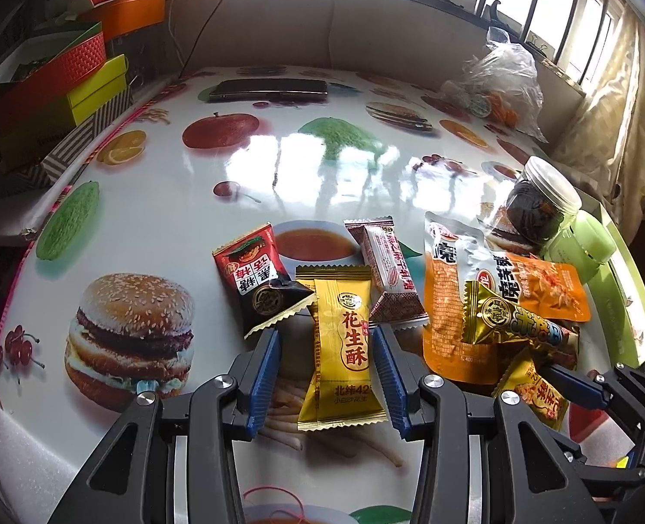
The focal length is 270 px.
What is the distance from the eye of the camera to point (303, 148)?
0.227 meters

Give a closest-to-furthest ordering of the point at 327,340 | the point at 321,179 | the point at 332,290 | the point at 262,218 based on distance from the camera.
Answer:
the point at 327,340 < the point at 332,290 < the point at 262,218 < the point at 321,179

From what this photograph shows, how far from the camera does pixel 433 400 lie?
0.069 meters

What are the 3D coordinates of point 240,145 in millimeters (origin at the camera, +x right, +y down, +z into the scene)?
(-76, -107, 221)

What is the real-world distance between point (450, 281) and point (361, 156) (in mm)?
141

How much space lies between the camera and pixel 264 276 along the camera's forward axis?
12.4 centimetres

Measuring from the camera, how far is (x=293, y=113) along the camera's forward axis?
27.0cm

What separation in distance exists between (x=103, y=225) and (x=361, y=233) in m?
0.193

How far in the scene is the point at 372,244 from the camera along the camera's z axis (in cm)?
14.5

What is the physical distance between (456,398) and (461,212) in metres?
0.179

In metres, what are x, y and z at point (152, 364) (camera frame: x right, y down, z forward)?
(-0.087, 0.052, 0.109)

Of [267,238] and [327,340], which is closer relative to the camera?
[327,340]

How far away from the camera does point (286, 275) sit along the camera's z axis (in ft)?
0.427

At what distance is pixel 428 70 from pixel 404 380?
62.0 centimetres

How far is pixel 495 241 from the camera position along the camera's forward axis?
18.8 cm

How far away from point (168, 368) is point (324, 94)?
346 millimetres

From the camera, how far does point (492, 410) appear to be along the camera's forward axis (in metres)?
0.063

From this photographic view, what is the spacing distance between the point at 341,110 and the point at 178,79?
340 millimetres

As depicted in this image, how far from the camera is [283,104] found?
286 millimetres

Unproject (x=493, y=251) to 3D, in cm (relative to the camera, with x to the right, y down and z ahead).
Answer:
(12.6, -0.8, 16.8)

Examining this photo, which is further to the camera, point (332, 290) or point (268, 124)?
point (268, 124)

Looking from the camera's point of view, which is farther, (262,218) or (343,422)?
(262,218)

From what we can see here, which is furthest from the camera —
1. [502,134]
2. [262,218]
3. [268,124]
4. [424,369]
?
[502,134]
